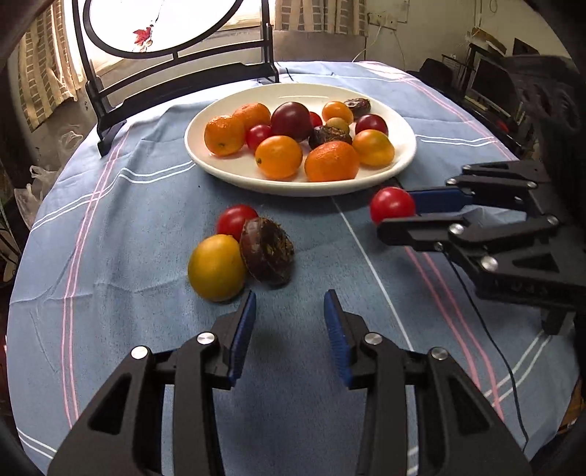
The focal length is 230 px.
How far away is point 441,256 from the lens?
0.155 metres

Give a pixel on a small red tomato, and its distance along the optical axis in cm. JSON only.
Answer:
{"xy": [233, 219], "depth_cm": 14.8}

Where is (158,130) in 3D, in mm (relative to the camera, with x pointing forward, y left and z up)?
(276, 203, 171)

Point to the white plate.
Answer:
(227,166)

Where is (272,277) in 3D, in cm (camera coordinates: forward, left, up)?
(12.7, 1.0, -2.1)

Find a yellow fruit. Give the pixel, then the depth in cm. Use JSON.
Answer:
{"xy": [215, 267], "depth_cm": 11.8}

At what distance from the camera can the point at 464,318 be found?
0.122 m

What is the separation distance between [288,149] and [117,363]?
20.9cm

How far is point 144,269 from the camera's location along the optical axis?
0.149 meters

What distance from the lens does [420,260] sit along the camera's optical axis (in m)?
0.154

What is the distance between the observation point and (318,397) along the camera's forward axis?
10.3cm

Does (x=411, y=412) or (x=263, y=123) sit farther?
(x=263, y=123)

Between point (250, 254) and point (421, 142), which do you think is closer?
point (250, 254)

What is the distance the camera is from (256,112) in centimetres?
21.1

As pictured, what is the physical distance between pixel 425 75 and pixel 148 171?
137.8cm

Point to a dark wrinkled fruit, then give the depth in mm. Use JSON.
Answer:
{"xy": [266, 257], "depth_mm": 123}

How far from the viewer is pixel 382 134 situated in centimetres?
18.4

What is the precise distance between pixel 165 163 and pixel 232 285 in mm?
199

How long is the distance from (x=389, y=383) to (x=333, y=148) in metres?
0.155

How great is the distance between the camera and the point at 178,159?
0.772ft

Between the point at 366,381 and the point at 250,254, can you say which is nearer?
the point at 366,381
